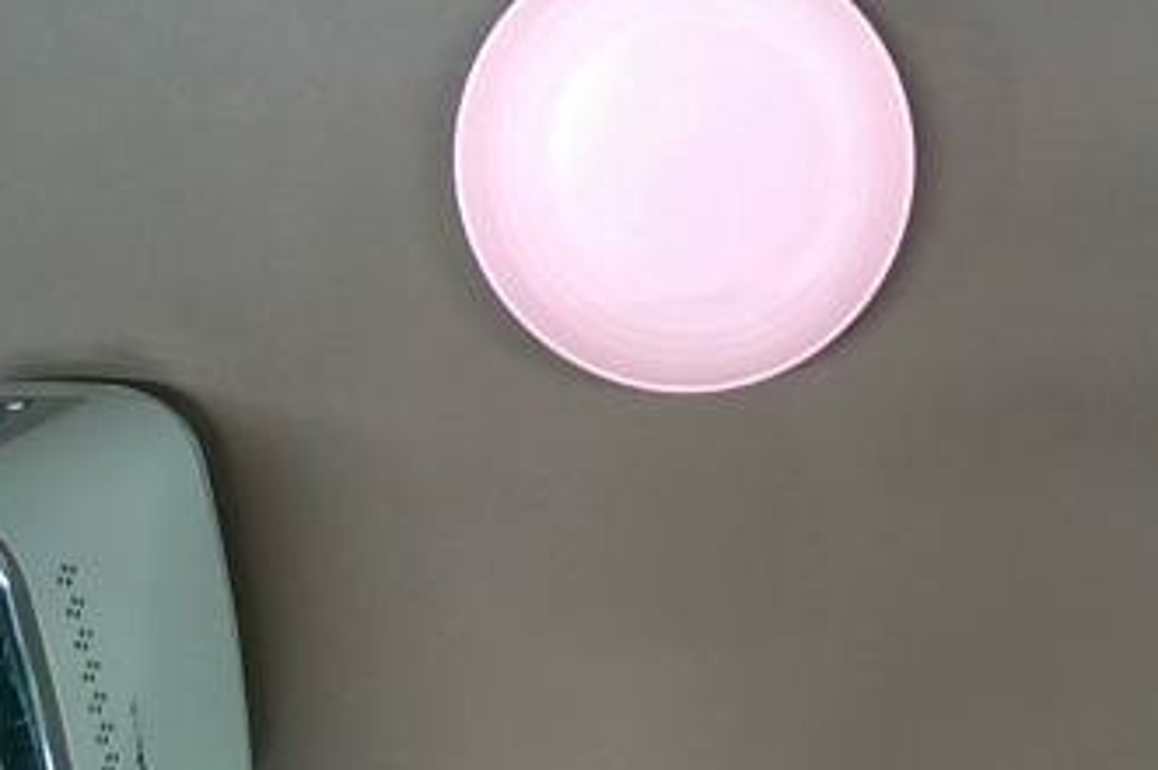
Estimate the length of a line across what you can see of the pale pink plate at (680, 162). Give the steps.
True span: about 20.0 cm
Edge pixels: (456, 161), (914, 161)
Span in the image = 914 - 456 = 458 px
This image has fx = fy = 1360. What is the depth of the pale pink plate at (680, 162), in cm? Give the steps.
Distance = focal length * true span / span in the image = 1360 * 20.0 / 458 = 59.4 cm
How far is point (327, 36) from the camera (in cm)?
60.1
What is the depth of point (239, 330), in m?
0.630
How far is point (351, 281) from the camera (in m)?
0.625
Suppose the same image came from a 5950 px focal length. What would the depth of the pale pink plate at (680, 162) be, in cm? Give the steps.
Distance = focal length * true span / span in the image = 5950 * 20.0 / 458 = 259.8 cm
